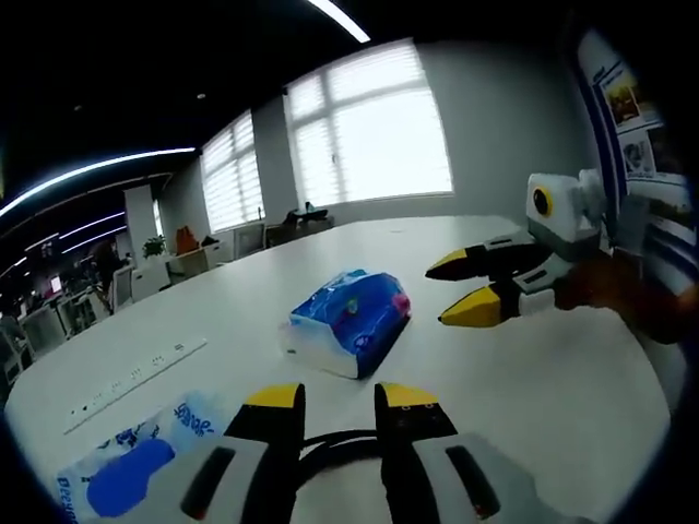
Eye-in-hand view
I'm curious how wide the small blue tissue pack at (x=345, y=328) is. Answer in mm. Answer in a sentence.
Edge to edge, the small blue tissue pack at (x=345, y=328) spans 97 mm.
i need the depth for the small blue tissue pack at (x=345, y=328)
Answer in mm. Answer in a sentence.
The camera is separated from the small blue tissue pack at (x=345, y=328) by 207 mm.
